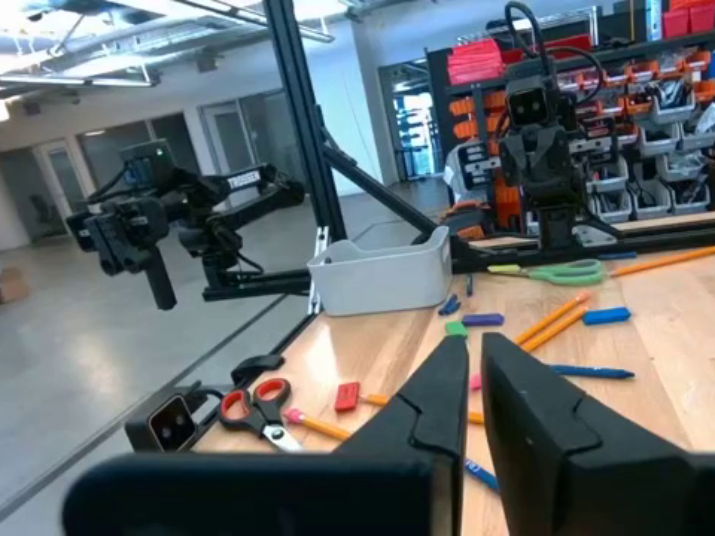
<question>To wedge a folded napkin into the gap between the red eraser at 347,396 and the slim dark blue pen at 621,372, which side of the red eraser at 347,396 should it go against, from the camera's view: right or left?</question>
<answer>Right.</answer>
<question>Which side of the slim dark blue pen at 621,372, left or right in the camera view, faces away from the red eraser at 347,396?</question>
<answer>Right.</answer>
